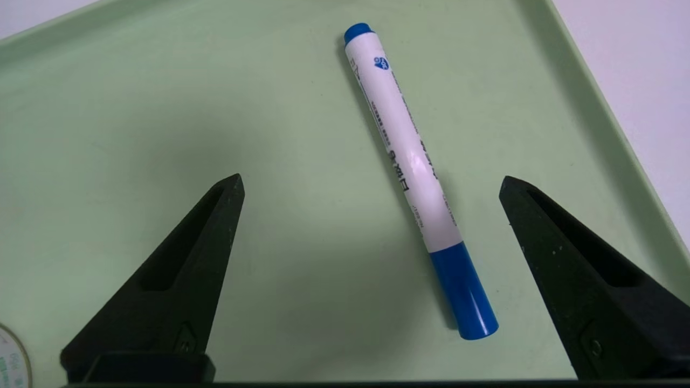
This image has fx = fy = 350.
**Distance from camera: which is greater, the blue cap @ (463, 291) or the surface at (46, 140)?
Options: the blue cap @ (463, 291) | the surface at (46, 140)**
the surface at (46, 140)

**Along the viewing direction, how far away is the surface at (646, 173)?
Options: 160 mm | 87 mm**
160 mm

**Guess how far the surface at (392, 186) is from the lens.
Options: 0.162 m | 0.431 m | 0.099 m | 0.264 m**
0.162 m

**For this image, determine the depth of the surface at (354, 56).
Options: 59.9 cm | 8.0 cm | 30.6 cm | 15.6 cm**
15.6 cm

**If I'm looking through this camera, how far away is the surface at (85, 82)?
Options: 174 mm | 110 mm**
174 mm

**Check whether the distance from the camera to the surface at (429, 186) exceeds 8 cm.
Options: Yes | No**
Yes

